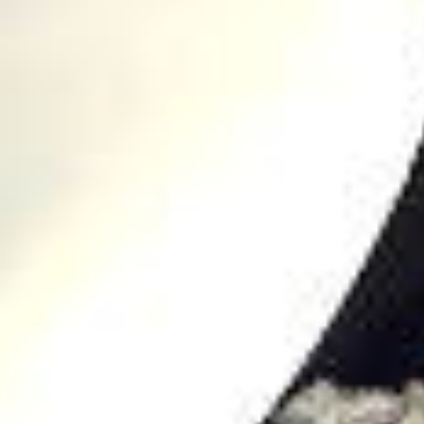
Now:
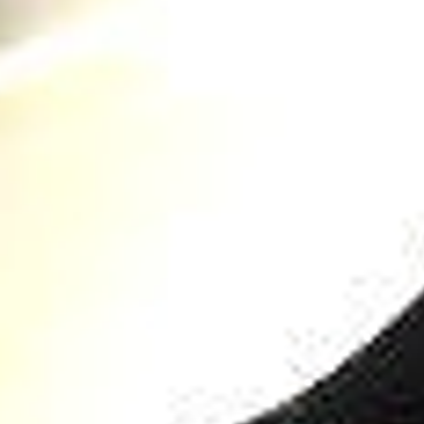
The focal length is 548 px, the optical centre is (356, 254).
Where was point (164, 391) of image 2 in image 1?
out of view
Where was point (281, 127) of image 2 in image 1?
[33, 206]
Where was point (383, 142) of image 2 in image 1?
[207, 177]
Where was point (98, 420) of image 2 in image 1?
out of view
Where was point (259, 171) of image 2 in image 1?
[19, 284]
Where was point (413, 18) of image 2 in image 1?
out of view
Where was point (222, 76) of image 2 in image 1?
out of view
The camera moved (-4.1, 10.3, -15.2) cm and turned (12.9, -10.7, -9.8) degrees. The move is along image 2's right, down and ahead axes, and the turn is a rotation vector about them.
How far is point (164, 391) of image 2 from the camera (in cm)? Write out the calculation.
Match in image 1: out of view, so can't triangulate
Depth by eye ≈ 38.8 cm
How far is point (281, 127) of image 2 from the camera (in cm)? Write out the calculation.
Match in image 1: (33, 206)
Lens distortion: too large to triangulate
Depth by eye ≈ 39.1 cm
